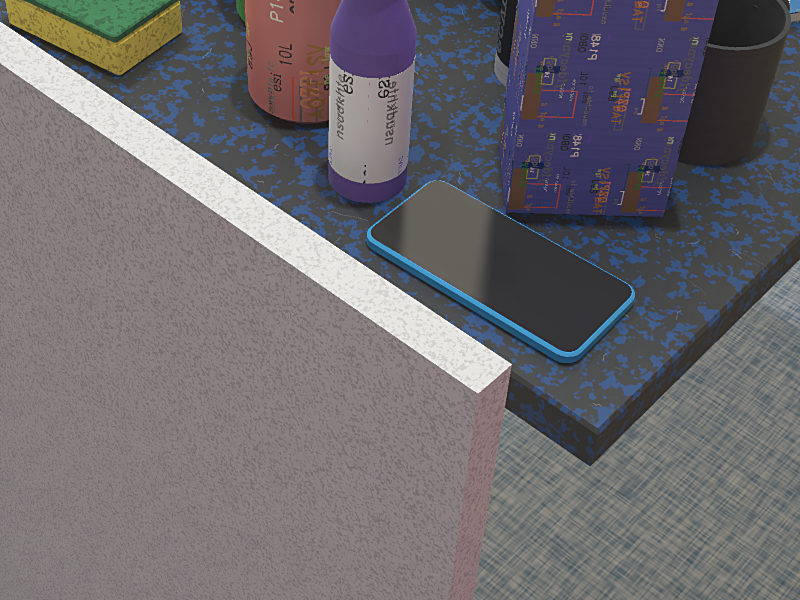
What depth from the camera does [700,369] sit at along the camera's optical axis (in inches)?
77.04

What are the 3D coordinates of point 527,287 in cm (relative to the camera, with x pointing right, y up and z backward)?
(6.9, 0.7, -72.9)

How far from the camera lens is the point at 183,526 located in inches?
30.16

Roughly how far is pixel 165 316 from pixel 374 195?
0.186 m

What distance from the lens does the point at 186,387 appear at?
662 millimetres

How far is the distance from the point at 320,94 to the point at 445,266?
0.148 metres

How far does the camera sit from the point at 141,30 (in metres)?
0.851

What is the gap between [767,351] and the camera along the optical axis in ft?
6.524

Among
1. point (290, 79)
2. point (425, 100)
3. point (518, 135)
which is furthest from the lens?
point (425, 100)

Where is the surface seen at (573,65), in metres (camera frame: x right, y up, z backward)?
(0.092, 0.124, -0.707)

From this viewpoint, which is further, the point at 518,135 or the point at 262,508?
the point at 518,135

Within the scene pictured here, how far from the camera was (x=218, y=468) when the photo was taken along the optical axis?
688 mm

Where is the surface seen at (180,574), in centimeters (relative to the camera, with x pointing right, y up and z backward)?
(-13.3, -16.7, -81.2)

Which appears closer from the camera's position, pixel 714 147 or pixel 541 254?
pixel 541 254

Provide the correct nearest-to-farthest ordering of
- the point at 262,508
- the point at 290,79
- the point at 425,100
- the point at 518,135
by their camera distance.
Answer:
the point at 262,508
the point at 518,135
the point at 290,79
the point at 425,100

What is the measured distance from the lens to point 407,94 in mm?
740

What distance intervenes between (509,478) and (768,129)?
1.017 m

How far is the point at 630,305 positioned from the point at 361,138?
17.5 cm

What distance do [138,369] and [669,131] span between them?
316 millimetres

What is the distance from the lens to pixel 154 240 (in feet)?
1.976

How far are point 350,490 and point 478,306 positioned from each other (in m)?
0.158

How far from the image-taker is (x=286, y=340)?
0.567 meters
